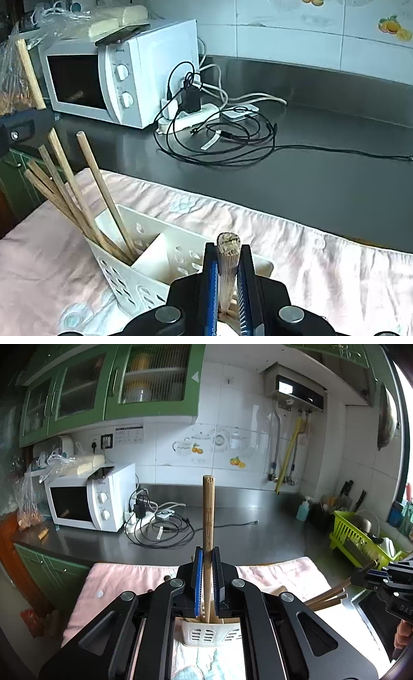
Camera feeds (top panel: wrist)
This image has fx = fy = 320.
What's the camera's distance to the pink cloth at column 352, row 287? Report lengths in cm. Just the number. 38.4
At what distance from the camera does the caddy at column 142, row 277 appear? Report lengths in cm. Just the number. 27.3
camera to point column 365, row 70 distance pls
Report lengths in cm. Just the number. 80.3
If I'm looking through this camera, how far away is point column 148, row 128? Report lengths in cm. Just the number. 86.0
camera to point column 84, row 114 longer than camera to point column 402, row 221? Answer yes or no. yes
